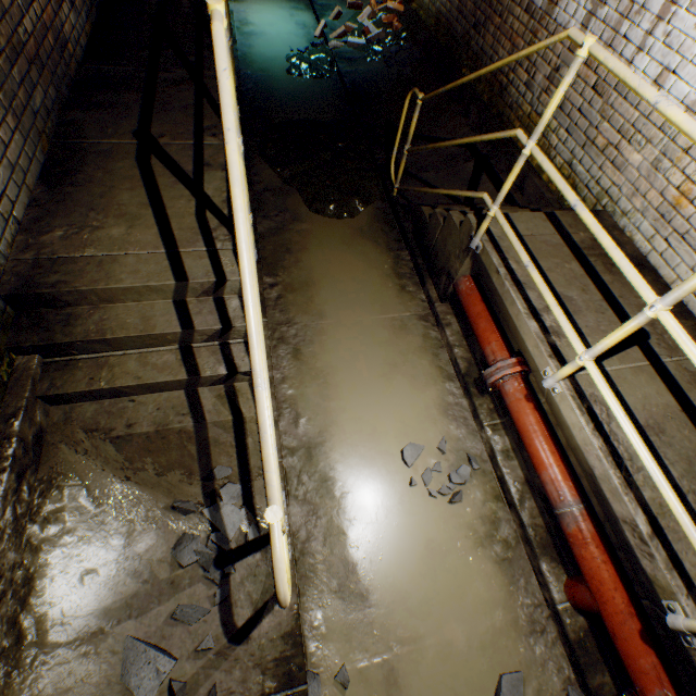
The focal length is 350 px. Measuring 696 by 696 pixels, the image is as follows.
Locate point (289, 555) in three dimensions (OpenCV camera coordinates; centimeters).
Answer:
(-38, 134, 225)

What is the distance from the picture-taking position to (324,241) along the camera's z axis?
3.93m

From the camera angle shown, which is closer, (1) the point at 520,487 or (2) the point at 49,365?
(2) the point at 49,365

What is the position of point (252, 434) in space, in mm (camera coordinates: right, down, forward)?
(-636, 578, 2326)

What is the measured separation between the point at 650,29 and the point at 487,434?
133 inches

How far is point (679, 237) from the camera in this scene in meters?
2.65

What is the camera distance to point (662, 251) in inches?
109

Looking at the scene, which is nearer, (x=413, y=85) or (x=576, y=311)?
(x=576, y=311)

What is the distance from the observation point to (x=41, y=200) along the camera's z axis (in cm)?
238

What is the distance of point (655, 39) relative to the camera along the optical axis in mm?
2648

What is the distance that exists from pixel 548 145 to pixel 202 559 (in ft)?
15.9

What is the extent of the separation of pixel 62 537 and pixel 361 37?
8355 millimetres

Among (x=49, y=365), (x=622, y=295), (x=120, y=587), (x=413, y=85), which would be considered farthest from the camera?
(x=413, y=85)

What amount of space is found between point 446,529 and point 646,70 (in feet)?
12.7

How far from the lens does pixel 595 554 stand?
211 cm

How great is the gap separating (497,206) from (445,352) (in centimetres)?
138

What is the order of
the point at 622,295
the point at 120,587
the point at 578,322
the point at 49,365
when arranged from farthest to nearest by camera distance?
the point at 622,295, the point at 578,322, the point at 49,365, the point at 120,587

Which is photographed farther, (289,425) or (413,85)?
(413,85)

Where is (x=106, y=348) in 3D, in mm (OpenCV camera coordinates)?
(-1524, 3, 2191)

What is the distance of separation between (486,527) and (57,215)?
373cm

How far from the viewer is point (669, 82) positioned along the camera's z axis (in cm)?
259

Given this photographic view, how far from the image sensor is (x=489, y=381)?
272 cm

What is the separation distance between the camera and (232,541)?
7.31 ft
